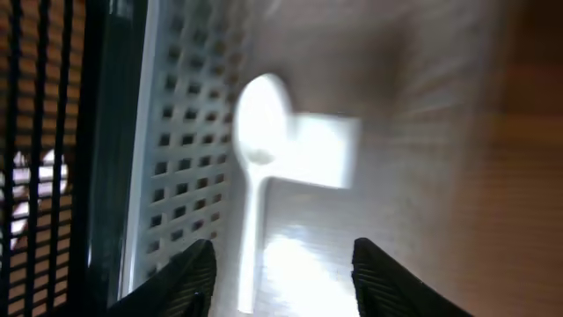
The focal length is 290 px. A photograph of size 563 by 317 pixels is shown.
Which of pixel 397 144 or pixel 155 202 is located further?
pixel 397 144

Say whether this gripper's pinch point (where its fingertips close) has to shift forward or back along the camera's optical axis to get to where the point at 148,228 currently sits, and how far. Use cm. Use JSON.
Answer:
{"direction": "forward", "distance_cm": 4.2}

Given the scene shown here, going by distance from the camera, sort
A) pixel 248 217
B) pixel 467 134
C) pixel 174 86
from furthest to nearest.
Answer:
pixel 248 217 > pixel 467 134 > pixel 174 86

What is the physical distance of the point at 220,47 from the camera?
0.164 m

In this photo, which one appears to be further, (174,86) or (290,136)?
(290,136)

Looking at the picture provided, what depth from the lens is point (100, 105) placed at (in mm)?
226

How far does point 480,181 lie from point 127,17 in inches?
10.47

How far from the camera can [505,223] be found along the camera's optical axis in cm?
16.3

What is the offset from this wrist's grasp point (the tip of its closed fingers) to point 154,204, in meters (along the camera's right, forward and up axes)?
(-0.060, 0.042, 0.012)

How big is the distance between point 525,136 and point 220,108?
17.5 centimetres

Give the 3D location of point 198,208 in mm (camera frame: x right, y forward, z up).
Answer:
(-49, 173, -31)

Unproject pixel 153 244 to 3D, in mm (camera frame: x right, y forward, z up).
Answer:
(-62, 142, -43)

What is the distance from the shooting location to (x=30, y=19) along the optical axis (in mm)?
178

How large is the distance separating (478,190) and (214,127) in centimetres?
16.0

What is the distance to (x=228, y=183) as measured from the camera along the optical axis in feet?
0.660

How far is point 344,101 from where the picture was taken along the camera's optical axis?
0.182m

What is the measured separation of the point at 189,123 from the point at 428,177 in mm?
143

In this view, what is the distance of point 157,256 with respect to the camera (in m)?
0.146

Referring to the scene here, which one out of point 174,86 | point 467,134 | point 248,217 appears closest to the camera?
point 174,86

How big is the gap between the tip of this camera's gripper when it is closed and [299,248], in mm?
107

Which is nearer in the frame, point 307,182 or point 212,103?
point 212,103

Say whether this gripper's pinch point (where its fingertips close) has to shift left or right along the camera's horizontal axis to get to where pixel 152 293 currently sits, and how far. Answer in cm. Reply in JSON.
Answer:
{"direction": "left", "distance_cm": 2.6}

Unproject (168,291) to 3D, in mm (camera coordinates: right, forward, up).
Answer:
(-24, 61, -29)

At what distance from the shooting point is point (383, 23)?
0.173m

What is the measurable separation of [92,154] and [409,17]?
0.249 meters

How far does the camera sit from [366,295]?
82 millimetres

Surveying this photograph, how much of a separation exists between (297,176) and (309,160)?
1.3 cm
